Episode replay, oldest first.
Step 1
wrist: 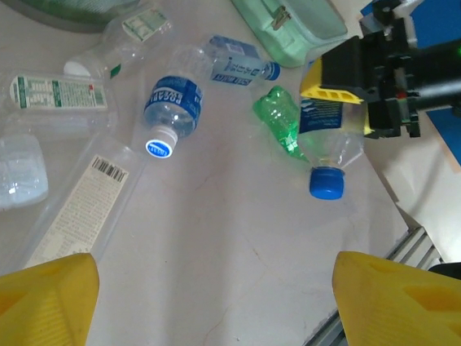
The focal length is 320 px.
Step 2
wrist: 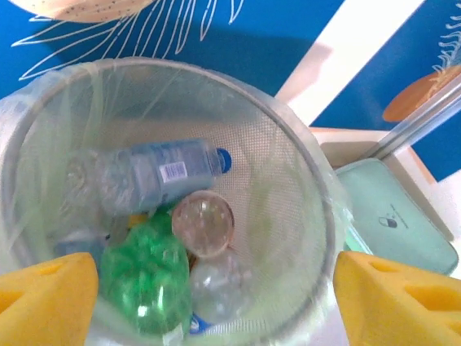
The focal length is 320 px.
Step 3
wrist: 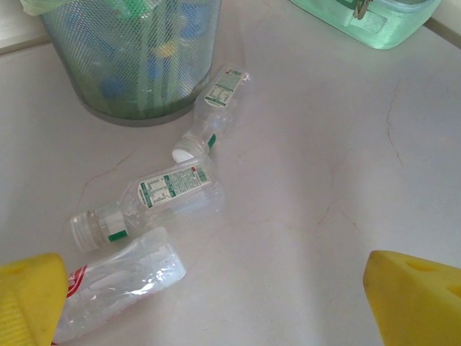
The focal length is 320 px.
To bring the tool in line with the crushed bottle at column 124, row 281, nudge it left.
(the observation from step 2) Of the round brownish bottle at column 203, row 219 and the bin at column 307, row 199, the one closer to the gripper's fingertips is the round brownish bottle.
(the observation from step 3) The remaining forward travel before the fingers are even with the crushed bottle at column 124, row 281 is one hundred thirty-eight millimetres.
